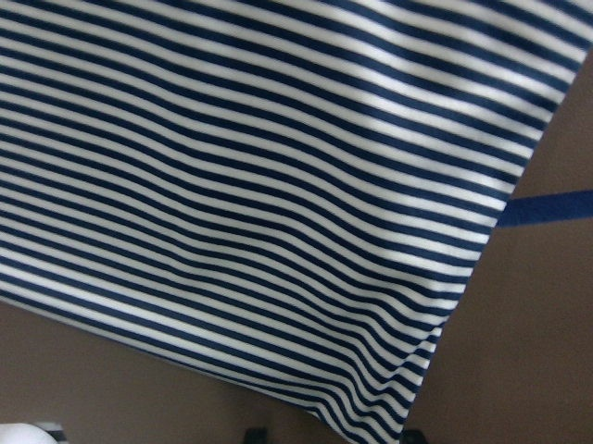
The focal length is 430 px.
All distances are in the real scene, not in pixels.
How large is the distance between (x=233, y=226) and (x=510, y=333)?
0.133 meters

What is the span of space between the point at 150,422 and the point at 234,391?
1.87 inches

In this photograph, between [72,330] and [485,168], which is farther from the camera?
[72,330]

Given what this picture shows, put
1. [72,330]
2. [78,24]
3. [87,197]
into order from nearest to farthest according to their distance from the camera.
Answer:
[78,24] → [87,197] → [72,330]

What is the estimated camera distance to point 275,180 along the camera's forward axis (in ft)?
0.548

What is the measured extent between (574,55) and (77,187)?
0.629 ft

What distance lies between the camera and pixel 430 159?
0.520 ft

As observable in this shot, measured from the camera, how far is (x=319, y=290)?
0.180 m

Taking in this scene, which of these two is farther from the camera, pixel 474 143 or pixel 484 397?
pixel 484 397

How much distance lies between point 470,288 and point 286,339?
0.084m

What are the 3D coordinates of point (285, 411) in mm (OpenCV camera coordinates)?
(-6, 90, 201)

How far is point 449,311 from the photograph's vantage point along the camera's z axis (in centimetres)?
17.4

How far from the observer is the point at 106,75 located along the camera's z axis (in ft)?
0.518

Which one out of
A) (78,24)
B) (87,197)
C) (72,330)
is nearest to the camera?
(78,24)

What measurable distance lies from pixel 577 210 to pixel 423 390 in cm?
10.7

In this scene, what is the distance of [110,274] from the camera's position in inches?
7.19

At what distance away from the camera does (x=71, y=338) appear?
19.9cm

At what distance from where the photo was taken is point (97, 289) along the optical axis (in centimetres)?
18.4

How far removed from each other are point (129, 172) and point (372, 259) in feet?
0.336

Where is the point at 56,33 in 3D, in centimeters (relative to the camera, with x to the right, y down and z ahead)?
(-8.7, -6.8, 15.4)

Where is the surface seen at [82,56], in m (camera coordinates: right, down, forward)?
(-0.079, -0.060, 0.156)

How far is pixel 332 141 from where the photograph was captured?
15.9 cm

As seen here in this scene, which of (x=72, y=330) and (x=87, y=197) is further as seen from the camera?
(x=72, y=330)
